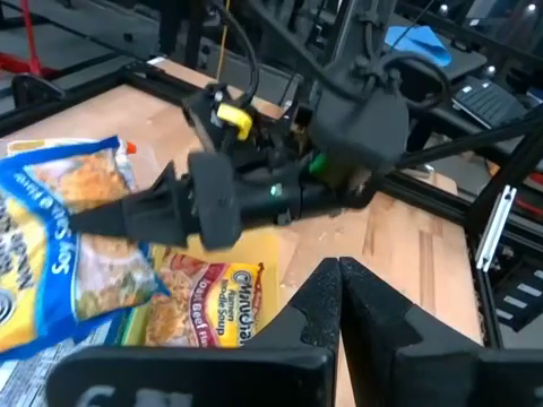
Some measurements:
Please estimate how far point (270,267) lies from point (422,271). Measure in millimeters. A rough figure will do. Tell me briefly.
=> They're about 268 mm apart.
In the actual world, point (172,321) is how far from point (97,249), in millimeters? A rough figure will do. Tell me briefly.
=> My estimate is 119 mm.
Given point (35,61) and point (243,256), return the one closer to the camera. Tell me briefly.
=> Point (243,256), it seems.
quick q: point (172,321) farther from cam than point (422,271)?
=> no
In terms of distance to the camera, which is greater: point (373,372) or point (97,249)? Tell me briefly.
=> It would be point (97,249).
